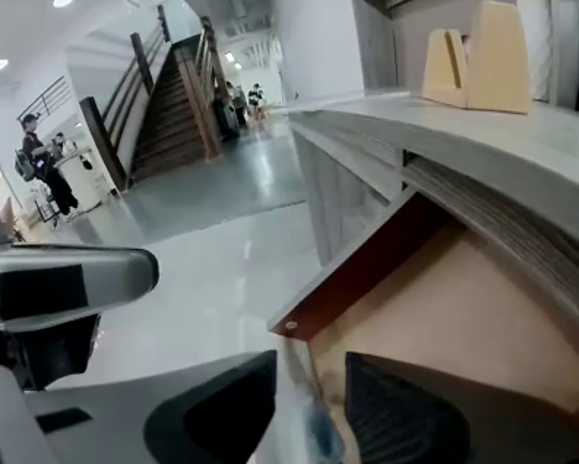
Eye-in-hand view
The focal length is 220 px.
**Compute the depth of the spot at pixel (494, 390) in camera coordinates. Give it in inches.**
About 3.2 inches

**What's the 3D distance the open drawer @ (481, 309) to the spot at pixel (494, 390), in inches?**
About 2.2 inches

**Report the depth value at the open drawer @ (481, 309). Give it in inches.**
About 4.5 inches

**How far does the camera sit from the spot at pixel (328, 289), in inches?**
About 7.5 inches

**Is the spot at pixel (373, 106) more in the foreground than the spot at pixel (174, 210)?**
Yep

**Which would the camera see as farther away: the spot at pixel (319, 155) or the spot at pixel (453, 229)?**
The spot at pixel (319, 155)

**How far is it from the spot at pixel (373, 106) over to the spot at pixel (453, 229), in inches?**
About 4.8 inches

